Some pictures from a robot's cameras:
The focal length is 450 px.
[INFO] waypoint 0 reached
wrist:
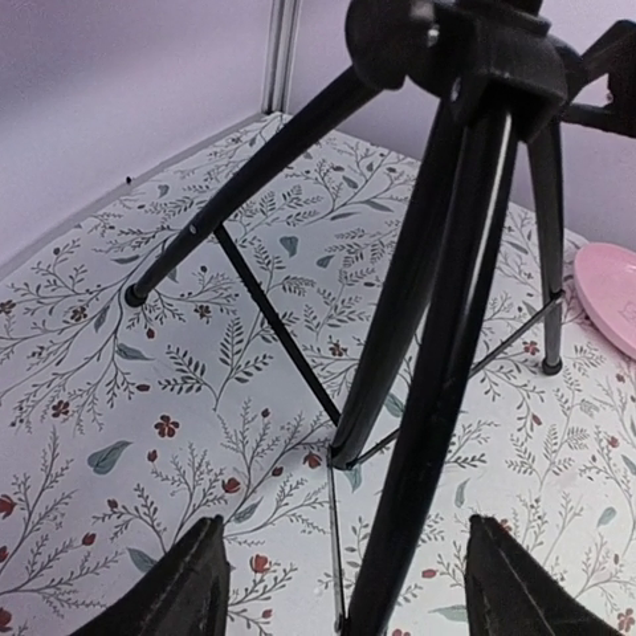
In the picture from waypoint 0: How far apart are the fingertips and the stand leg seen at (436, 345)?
Distance is 0.049 m.
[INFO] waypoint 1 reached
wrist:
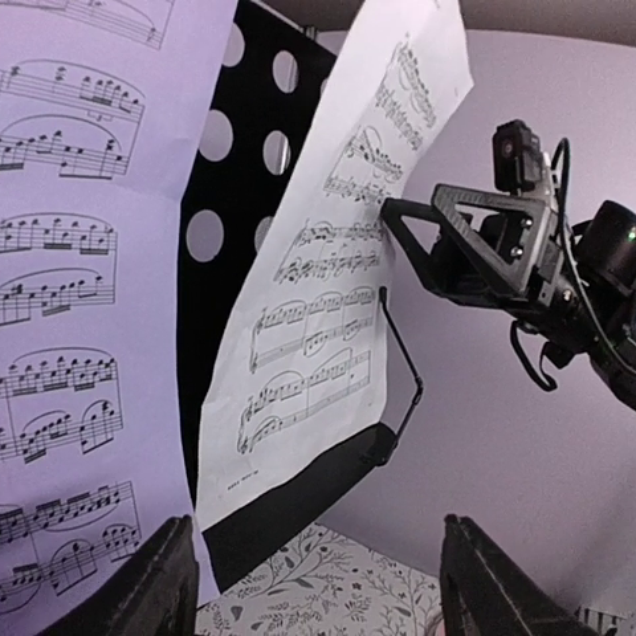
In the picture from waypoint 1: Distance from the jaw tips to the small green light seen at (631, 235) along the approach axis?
0.222 m more.
